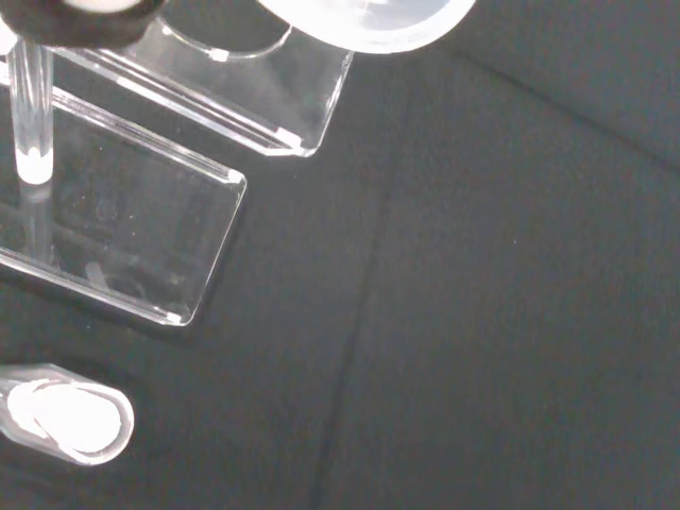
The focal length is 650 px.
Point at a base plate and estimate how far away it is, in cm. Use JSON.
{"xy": [125, 228], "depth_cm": 34.3}
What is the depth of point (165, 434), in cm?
32.1
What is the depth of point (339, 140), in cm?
41.6
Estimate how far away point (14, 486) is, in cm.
28.9
